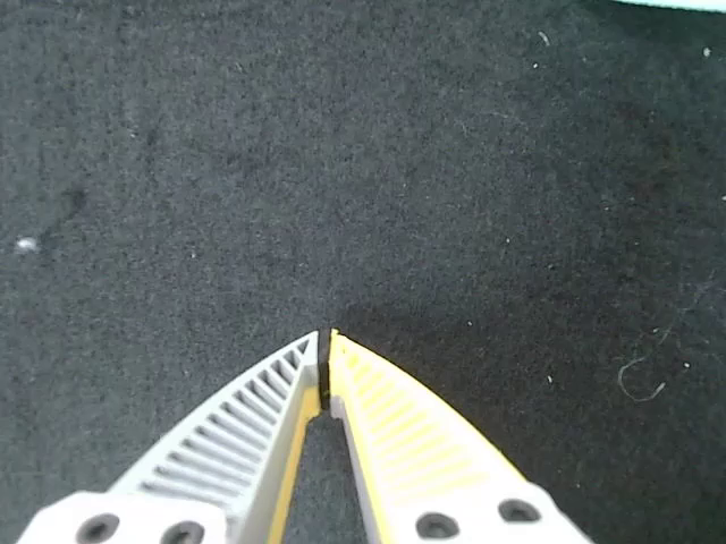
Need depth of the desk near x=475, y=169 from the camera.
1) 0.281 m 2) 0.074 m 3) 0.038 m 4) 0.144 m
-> 4) 0.144 m
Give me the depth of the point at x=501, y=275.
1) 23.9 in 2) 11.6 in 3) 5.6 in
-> 3) 5.6 in
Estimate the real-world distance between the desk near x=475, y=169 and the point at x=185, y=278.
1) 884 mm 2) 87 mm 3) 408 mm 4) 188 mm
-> 2) 87 mm
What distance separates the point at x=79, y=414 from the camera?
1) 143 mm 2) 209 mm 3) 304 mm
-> 1) 143 mm
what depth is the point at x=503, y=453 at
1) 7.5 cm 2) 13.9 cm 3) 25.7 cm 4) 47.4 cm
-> 2) 13.9 cm
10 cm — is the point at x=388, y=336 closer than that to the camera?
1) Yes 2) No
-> 2) No
